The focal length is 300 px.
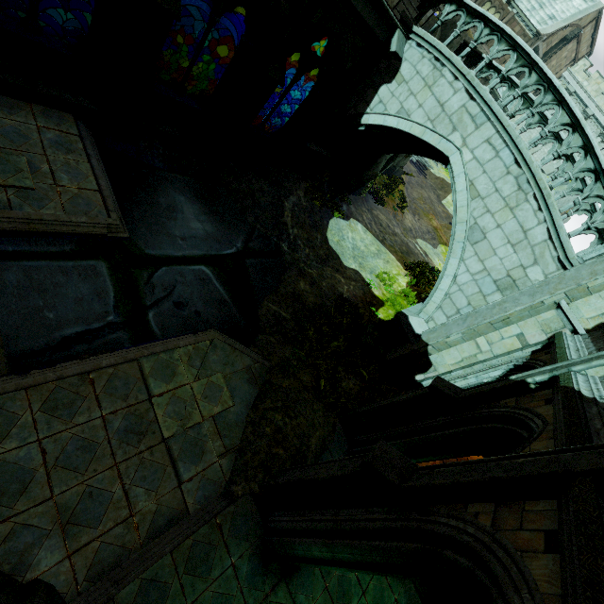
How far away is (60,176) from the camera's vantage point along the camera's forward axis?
6.38 m

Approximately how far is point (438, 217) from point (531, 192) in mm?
23521

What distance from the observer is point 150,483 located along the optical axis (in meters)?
5.02

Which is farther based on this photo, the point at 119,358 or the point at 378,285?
the point at 378,285

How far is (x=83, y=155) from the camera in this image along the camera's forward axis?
7008 mm

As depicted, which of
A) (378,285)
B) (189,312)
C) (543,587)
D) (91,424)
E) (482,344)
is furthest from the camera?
(378,285)

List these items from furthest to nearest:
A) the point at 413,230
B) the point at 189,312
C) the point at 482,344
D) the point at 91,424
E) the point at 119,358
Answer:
1. the point at 413,230
2. the point at 482,344
3. the point at 189,312
4. the point at 119,358
5. the point at 91,424

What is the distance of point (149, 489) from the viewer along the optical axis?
4977 millimetres

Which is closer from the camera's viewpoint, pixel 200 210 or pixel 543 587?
pixel 543 587

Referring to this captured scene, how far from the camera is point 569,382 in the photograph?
4832 mm

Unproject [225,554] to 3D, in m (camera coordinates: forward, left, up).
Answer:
(5.10, 1.30, -4.26)

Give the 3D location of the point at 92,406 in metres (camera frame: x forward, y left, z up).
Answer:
(5.00, 3.46, -1.73)

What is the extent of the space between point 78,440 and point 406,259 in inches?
658

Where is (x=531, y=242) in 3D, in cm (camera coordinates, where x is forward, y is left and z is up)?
(831, -633, 165)

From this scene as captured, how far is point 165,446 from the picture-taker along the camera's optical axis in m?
5.41

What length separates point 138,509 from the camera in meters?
4.77

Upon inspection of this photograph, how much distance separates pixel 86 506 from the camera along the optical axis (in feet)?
14.5

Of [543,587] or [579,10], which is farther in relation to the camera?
[579,10]

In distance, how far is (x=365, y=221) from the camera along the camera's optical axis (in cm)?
1691

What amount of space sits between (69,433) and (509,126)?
11939mm

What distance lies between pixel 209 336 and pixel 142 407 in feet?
6.63

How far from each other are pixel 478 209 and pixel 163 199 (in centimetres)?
913

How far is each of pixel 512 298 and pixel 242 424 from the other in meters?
7.87
